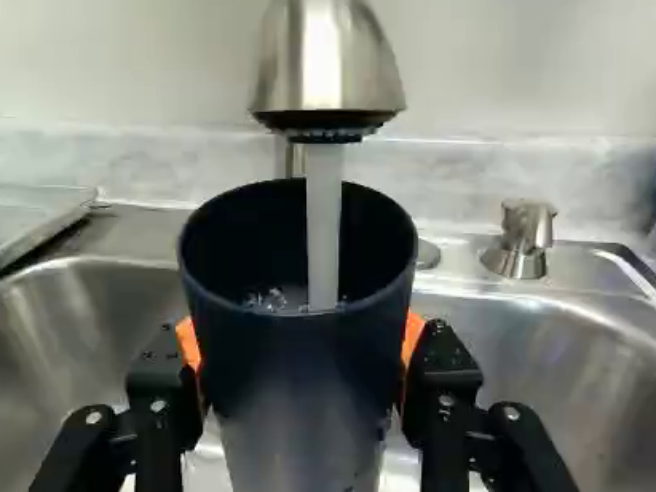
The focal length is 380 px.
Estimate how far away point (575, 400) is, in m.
0.298
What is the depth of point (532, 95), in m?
0.376
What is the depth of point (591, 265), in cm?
34.3
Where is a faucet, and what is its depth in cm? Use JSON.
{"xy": [516, 256], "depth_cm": 32.6}
